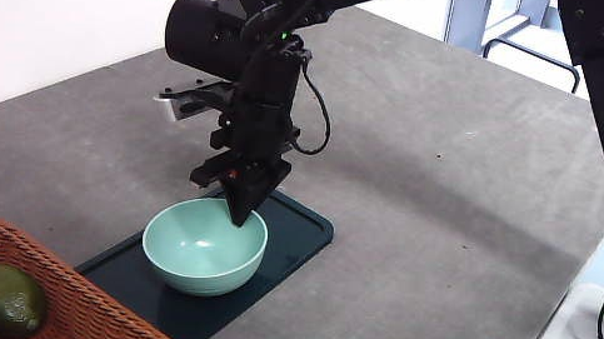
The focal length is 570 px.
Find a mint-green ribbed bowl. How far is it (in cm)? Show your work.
Pixel: (205, 245)
Opposite edges: (148, 223), (258, 268)
Apparent span = sqrt((258 - 148)^2 + (268 - 223)^2) = 119 px
Physical span: about 12.1 cm
Distance = focal length * physical span / apparent span = 570 * 12.1 / 119 = 58.0 cm
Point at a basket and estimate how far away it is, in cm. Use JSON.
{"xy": [91, 314], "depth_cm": 49.7}
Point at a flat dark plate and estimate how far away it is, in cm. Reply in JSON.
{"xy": [293, 230], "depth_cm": 68.1}
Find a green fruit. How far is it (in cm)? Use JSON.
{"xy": [3, 300], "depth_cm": 48.5}
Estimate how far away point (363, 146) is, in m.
0.842
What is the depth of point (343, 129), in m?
0.871
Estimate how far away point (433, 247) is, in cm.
69.4
